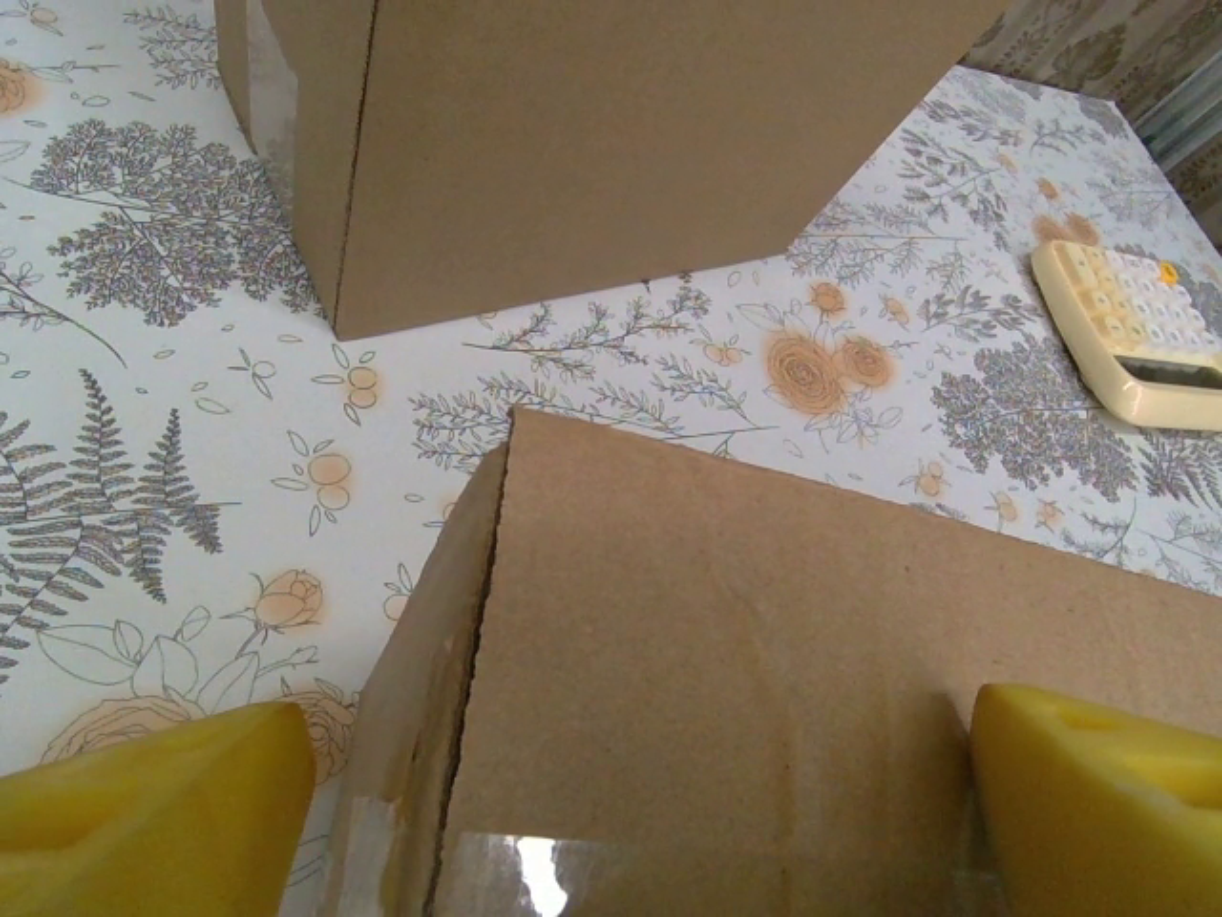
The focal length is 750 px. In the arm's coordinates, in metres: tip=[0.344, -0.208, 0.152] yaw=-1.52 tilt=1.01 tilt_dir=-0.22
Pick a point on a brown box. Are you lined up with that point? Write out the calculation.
Brown box: at (611, 134)
Spot straight below the gripper: (631, 732)
Offset right in the image ~ 0.018 m (measured parallel to the ground, though from here the point appears left of the landing spot)
Offset up in the image ~ 0.180 m
Image right, in the arm's axes = (cos(yaw), sin(yaw)) = (cos(-1.52), sin(-1.52)) = (0.051, -0.999)
Image up, in the arm's axes = (-sin(yaw), cos(yaw)) = (0.999, 0.051)
Move = offset right * image right + offset up * image up = 0.018 * (0.051, -0.999) + 0.180 * (0.999, 0.051) = (0.181, -0.009) m
Target = tip + move = (0.344, -0.208) + (0.181, -0.009) = (0.525, -0.217) m
Length of the move = sqrt(0.181**2 + (-0.009)**2) = 0.181 m
Lined up (within 0.02 m)? 0.181 >= 0.02, so no
